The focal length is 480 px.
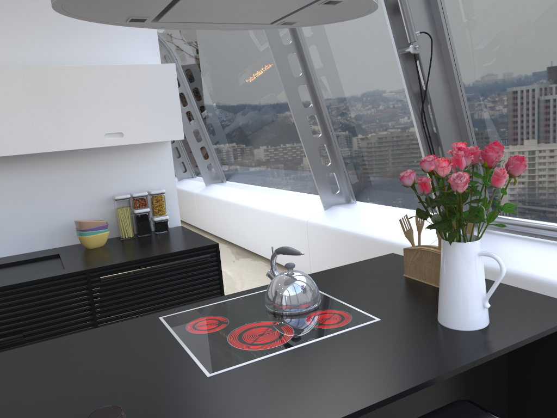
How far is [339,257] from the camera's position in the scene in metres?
4.25

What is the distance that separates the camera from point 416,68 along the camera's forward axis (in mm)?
3108

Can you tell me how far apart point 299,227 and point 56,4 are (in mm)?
3635

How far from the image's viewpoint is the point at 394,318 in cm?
169

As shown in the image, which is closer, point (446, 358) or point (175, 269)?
point (446, 358)

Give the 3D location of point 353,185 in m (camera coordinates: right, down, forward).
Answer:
(0.73, -0.22, 4.69)

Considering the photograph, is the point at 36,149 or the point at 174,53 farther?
the point at 174,53

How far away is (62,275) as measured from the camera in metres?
2.65

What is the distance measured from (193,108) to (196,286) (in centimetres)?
501

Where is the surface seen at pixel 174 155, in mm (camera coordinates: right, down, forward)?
(-1954, -1005, 9049)

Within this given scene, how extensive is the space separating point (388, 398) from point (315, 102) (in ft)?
12.0

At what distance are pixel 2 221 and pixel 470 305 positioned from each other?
9.74ft

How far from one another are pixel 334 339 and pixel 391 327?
20 centimetres

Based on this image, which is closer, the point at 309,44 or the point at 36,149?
the point at 36,149

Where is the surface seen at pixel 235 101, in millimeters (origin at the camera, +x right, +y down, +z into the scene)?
(-553, -1375, 6173)

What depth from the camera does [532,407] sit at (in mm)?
1874

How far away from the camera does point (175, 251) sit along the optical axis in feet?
9.69

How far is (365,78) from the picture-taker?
386 centimetres

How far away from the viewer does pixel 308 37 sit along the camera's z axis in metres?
4.27

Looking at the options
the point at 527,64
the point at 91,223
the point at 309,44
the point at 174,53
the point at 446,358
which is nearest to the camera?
the point at 446,358

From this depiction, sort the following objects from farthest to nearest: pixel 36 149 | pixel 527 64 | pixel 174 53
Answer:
pixel 174 53 > pixel 36 149 > pixel 527 64

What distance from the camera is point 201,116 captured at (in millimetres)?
7469

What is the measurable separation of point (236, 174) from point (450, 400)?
5.78 m
